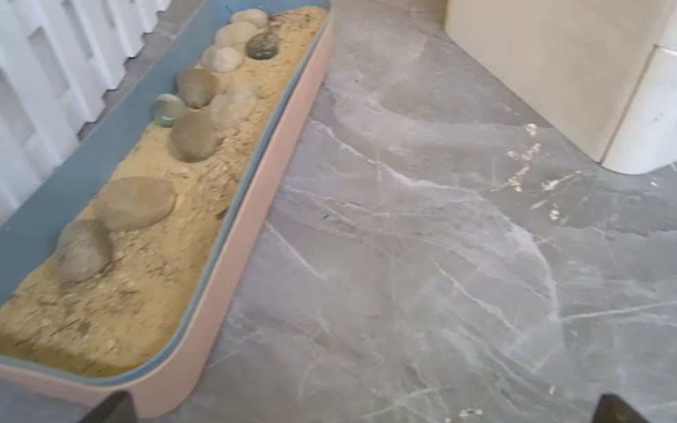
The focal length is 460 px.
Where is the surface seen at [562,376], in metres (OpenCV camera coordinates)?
(0.094, 0.064, 0.198)

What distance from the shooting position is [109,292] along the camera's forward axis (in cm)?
19.5

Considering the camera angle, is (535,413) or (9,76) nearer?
(535,413)

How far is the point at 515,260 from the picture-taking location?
0.767ft

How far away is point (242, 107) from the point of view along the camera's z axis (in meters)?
0.25

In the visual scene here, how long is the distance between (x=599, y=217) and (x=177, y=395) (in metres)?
0.22

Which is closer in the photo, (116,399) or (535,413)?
(116,399)

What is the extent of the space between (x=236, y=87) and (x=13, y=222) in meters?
0.12

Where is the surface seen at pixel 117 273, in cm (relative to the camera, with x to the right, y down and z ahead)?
(-9.2, 2.3, 20.2)

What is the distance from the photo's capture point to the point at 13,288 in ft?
0.65

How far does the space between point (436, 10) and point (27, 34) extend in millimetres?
309

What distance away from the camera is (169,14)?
39.2 cm

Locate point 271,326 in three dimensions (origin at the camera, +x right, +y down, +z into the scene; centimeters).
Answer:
(-2.9, 4.7, 21.6)

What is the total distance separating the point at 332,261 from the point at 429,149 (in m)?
0.10

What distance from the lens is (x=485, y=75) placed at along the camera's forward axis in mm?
335

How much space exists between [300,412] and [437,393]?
5.5 centimetres

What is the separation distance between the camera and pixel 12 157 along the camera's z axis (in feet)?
0.78

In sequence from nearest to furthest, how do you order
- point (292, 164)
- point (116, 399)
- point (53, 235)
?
point (116, 399), point (53, 235), point (292, 164)

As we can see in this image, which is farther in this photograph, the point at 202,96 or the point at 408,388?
the point at 202,96

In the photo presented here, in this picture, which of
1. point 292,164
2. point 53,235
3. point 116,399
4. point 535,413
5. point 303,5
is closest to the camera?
point 116,399

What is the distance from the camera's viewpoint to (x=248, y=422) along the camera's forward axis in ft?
0.63

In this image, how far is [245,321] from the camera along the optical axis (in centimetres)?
21.8

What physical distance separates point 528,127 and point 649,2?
0.327ft
